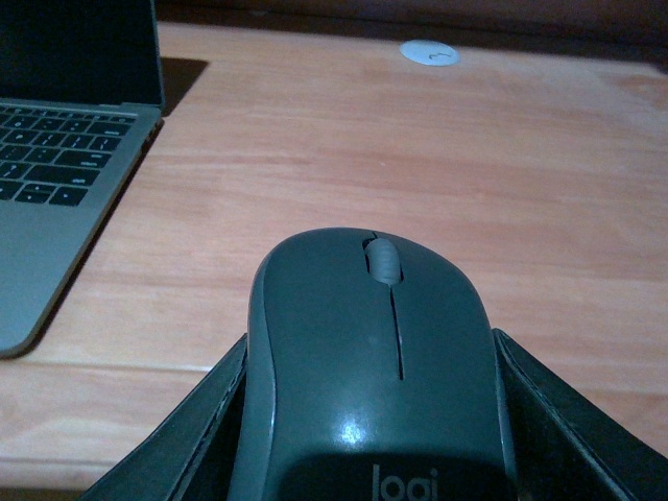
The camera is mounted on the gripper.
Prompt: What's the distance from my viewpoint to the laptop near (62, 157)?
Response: 267 mm

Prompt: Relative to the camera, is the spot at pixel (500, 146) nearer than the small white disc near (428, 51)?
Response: yes

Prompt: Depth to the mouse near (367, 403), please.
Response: 71 mm

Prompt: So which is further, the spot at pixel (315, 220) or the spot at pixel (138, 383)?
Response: the spot at pixel (315, 220)

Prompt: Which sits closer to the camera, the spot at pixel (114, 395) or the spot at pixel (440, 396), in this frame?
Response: the spot at pixel (440, 396)

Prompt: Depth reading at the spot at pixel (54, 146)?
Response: 275 mm

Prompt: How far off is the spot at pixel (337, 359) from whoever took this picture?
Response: 76 mm

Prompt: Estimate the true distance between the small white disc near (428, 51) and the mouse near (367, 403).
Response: 491 mm

